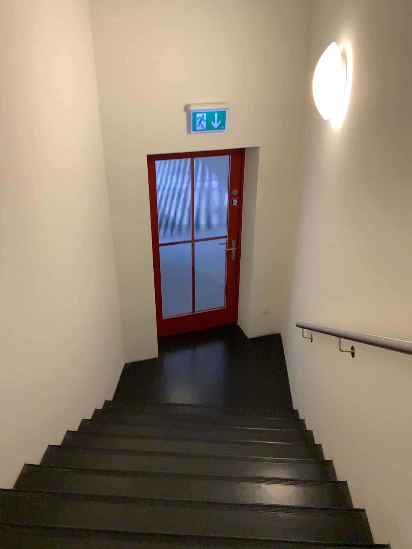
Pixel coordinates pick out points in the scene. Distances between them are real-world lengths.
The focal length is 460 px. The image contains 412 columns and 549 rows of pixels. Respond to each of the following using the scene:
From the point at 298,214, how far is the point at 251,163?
71cm

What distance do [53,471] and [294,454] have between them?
139cm

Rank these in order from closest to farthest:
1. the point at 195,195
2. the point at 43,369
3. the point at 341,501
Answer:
the point at 341,501, the point at 43,369, the point at 195,195

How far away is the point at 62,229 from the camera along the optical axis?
2.77m

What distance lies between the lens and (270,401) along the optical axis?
4.00m

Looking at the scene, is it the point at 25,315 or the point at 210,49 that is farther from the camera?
the point at 210,49

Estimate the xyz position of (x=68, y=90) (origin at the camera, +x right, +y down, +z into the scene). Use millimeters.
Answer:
(-844, -1104, 2824)

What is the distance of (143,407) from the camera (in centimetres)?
372

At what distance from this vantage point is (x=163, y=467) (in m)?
2.41

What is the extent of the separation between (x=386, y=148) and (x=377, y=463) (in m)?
1.24

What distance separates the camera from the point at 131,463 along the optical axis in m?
2.46

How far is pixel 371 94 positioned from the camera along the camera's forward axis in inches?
79.3

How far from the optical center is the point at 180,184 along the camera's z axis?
480 centimetres

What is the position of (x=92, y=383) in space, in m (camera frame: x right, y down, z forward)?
(-0.87, 0.89, 3.54)

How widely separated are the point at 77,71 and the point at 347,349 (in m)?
2.39

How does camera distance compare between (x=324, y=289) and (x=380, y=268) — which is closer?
(x=380, y=268)

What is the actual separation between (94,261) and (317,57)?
7.38ft

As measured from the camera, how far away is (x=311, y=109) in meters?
3.56

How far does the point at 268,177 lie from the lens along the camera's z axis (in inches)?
171

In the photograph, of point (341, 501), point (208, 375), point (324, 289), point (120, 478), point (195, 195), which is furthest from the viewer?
point (195, 195)

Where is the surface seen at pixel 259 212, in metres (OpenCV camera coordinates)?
(0.54, -0.56, 4.52)

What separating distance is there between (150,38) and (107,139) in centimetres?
82

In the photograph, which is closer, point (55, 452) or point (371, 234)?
point (371, 234)
